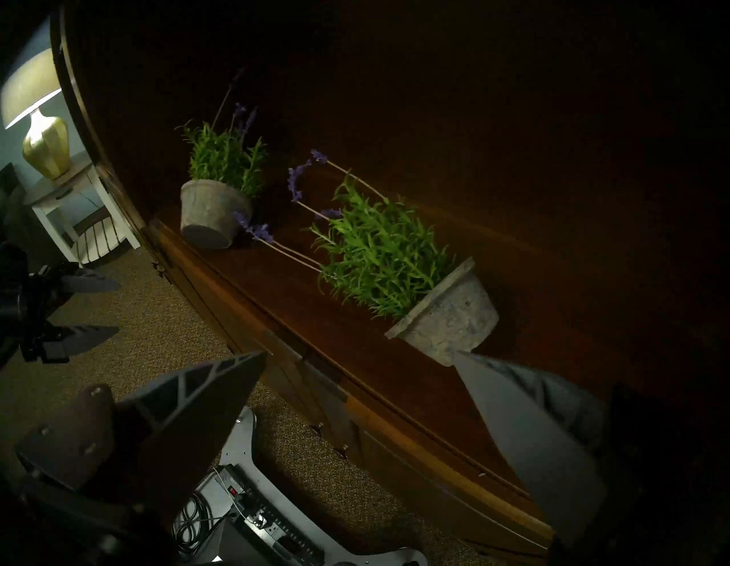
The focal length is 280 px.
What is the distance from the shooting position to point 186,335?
1.164m

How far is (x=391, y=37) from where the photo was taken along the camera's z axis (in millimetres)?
293

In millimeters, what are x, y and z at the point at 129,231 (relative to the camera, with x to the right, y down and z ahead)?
(-1471, -316, 1576)

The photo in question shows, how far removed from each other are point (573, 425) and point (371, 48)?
42.3 centimetres

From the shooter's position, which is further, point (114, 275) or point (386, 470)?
point (114, 275)

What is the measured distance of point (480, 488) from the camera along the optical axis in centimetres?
19.6

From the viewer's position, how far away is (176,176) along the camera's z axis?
0.467 meters

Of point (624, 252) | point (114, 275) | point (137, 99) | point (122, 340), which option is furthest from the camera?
point (114, 275)

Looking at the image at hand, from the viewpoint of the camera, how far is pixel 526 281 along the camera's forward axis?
0.320 m

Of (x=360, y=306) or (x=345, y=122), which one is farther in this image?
(x=345, y=122)

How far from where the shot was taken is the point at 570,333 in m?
0.269

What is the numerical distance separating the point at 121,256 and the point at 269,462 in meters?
1.601

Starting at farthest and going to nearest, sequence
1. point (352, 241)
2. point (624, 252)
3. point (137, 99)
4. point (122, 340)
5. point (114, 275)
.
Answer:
point (114, 275) → point (122, 340) → point (137, 99) → point (624, 252) → point (352, 241)

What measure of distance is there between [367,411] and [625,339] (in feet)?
0.954

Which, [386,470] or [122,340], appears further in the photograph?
[122,340]

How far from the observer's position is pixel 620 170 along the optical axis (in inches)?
9.29

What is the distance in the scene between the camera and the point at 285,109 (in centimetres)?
48.2

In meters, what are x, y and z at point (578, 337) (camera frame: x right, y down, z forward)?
(0.230, 0.060, 0.265)

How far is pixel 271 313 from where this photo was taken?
30.7 centimetres

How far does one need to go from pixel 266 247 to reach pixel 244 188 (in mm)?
91

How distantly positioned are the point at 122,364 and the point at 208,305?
100.0 centimetres

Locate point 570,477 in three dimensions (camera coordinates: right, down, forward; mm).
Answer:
(49, 46, 52)

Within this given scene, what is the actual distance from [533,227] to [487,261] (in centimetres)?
7.7
